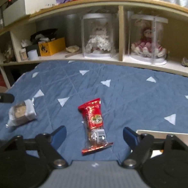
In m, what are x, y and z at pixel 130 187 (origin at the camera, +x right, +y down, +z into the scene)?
(0.016, 0.039, 0.037)

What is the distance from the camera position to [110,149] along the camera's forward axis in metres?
0.226

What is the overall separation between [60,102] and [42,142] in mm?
264

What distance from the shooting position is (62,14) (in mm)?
613

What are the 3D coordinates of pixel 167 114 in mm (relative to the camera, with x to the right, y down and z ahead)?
(199, 52, 273)

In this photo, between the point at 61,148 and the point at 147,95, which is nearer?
the point at 61,148

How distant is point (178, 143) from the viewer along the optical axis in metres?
0.065

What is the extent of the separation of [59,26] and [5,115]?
756 millimetres

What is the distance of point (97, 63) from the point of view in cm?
49.4

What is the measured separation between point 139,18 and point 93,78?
1.062 feet

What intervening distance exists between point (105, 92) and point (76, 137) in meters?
0.163

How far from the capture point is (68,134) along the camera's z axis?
256mm

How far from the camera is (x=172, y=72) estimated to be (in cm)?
43.4

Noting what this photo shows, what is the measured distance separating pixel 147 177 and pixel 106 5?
53.4 centimetres

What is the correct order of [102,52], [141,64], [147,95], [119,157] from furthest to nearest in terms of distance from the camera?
[102,52] → [141,64] → [147,95] → [119,157]

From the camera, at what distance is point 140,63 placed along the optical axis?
1.548 feet

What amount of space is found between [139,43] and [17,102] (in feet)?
1.854

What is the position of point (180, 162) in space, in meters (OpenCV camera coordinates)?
(0.048, 0.037, 0.044)

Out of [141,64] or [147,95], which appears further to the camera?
[141,64]

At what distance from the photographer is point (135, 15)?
1.316 ft

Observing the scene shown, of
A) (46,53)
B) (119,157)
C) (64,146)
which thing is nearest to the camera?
(119,157)

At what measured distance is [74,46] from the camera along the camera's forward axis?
654 mm

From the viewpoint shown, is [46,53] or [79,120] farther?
[46,53]
